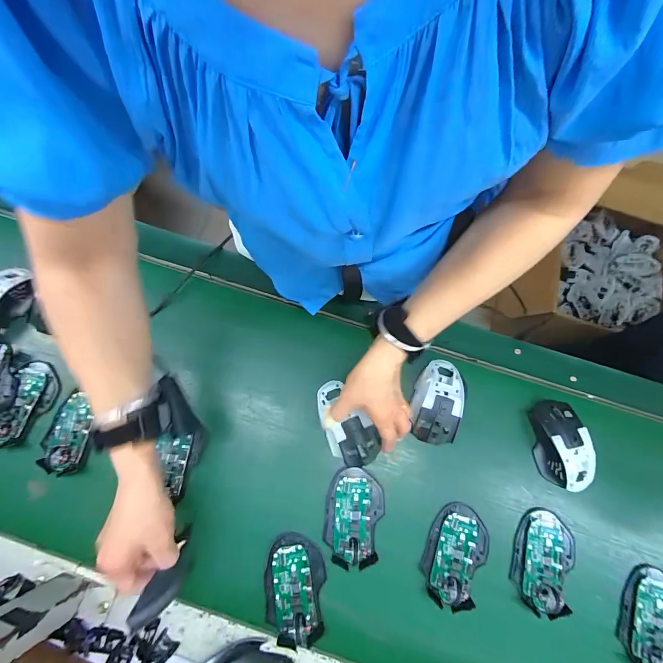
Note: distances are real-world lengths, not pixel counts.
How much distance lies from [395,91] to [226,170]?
10.4 centimetres

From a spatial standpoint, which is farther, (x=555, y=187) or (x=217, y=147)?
(x=555, y=187)

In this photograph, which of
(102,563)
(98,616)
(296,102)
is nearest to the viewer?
(296,102)

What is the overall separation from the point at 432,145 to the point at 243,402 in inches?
16.14

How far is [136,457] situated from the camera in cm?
32.4

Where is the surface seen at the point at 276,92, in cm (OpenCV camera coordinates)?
(-2.7, -11.7, 17.3)

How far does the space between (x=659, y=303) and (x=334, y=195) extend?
3.992ft

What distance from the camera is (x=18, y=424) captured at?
47.0 cm

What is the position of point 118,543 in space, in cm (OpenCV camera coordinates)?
(-19.5, 19.5, 32.4)

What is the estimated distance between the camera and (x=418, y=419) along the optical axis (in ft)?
1.553

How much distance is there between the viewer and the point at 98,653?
1.342 feet

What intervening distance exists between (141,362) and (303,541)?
30.1 centimetres

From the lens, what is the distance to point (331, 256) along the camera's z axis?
0.994 feet

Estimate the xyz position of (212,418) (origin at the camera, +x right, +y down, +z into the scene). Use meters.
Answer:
(-0.180, 0.131, 0.531)

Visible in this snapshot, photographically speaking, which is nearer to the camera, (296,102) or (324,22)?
(324,22)

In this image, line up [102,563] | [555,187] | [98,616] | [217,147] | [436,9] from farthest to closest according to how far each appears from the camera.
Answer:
[98,616]
[102,563]
[555,187]
[217,147]
[436,9]

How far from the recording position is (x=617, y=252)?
1085 mm

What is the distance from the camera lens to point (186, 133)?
0.202 meters

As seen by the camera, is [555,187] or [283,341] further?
[283,341]

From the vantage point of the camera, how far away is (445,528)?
0.453 metres

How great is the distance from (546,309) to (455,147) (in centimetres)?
86.6

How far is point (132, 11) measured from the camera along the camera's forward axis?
0.494 feet

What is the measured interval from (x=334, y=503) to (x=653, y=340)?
74.8 cm
